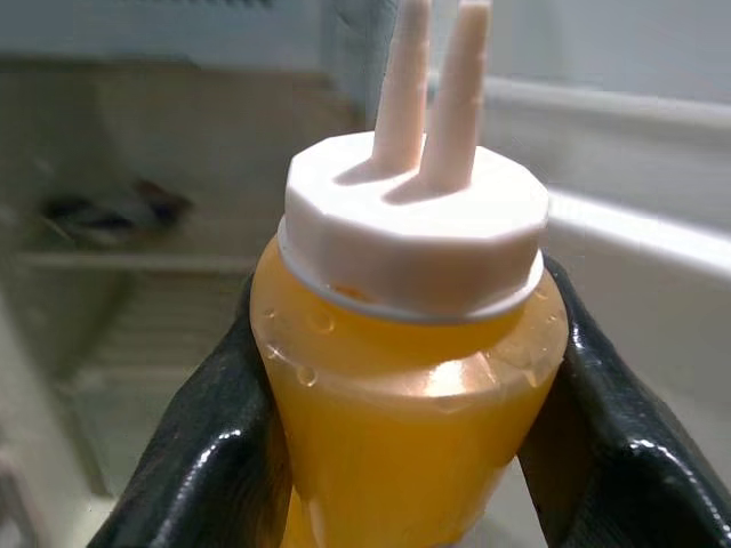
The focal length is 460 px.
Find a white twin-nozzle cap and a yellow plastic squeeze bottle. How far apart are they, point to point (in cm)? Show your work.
White twin-nozzle cap: at (377, 199), depth ≈ 5.7 cm
Yellow plastic squeeze bottle: at (409, 316), depth ≈ 5.7 cm
Offset in the image plane ≈ 1.5 cm
Depth offset = 5.7 - 5.7 = 0.0 cm
Total distance = sqrt(offset in the image plane^2 + depth offset^2) = sqrt(1.5^2 + 0.0^2) = 1.5 cm
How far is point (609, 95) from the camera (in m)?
0.212
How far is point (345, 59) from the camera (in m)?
0.427
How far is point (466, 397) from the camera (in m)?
0.056
